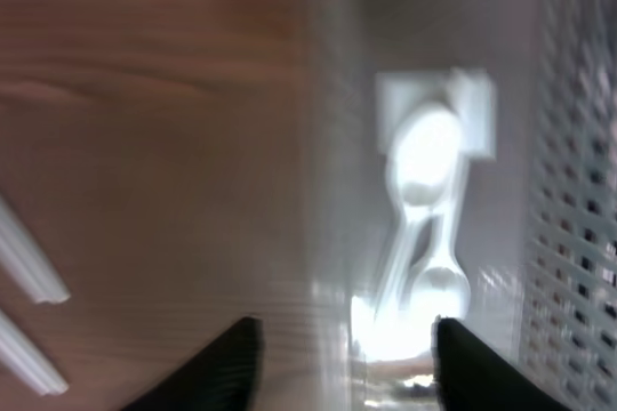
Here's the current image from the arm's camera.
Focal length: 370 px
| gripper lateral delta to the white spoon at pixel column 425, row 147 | right by 0.050 m |
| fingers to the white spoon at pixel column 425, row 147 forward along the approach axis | 0.143 m |
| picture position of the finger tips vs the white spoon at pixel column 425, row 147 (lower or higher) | lower |
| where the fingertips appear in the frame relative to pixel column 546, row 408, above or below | above |
